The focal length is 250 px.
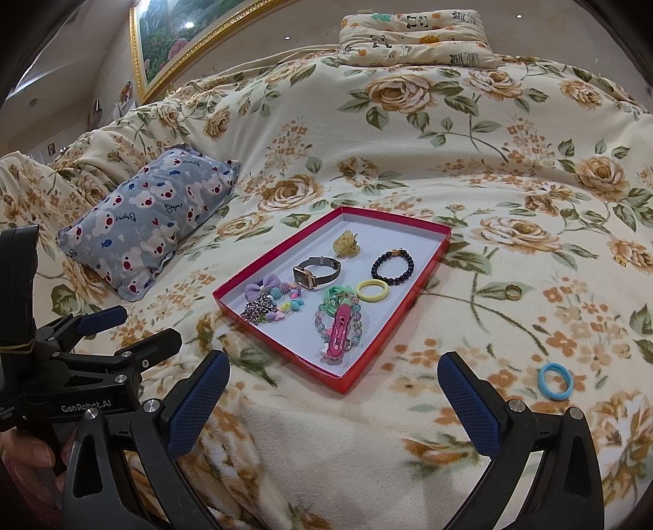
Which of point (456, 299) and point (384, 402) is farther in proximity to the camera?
point (456, 299)

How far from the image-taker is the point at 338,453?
13.4 centimetres

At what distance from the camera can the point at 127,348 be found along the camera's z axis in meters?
0.11

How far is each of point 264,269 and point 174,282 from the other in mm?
267

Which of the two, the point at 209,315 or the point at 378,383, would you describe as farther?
the point at 209,315

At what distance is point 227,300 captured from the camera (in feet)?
1.05

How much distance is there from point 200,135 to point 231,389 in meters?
0.91

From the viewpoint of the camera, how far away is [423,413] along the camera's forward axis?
0.537 ft

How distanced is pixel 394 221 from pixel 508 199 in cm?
26.7

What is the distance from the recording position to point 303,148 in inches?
23.83

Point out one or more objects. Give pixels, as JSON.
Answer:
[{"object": "clear beaded bracelet", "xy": [357, 326]}, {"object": "pastel bead bracelet", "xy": [291, 301]}, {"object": "wristwatch", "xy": [316, 272]}, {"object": "green coiled hair tie", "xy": [335, 297]}, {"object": "gold ring", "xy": [513, 292]}, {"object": "blue hair ring", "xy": [555, 381]}]

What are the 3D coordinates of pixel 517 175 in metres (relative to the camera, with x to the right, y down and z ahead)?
(0.449, -0.252, 0.445)

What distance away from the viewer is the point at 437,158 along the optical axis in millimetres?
509

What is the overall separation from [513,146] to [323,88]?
505 mm

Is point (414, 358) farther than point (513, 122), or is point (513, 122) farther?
point (513, 122)

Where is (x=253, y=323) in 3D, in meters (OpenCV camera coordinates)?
(-0.093, 0.053, 0.287)

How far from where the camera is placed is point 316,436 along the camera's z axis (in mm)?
147

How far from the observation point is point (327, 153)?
23.27 inches
